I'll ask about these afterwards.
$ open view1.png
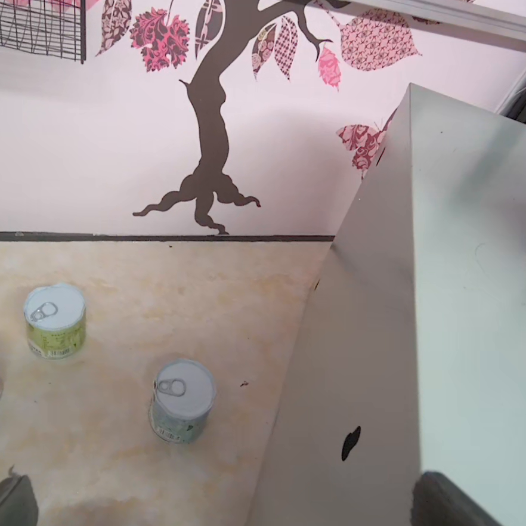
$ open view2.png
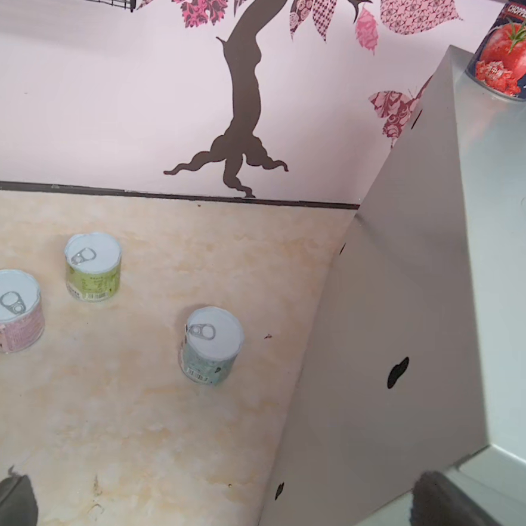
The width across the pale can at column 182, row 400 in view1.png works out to 2.7 in.
